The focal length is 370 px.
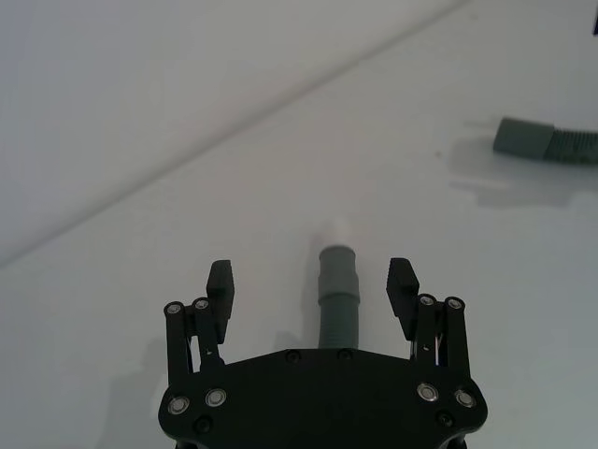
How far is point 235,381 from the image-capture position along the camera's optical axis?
0.347 ft

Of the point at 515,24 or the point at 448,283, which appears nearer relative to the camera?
the point at 448,283

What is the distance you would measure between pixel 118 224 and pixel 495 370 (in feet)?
0.93

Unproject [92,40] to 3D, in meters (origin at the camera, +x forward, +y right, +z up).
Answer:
(0.250, -0.142, 0.127)

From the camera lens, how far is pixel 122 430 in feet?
0.66

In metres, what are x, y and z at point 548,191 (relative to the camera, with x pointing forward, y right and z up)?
(0.309, 0.212, 0.030)

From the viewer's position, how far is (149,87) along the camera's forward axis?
29.5cm

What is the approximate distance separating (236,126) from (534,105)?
0.32m

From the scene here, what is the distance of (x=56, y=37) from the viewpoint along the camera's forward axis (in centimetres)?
23.6

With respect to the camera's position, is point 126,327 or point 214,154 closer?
point 126,327

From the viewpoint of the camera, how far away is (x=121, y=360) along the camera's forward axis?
0.738 ft

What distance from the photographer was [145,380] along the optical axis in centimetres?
21.8

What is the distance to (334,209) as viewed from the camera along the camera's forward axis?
298mm

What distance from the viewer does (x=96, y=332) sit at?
236mm

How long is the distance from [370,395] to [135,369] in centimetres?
17.5

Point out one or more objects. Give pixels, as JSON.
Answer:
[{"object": "hose", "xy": [338, 303]}]

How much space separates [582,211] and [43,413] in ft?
1.32
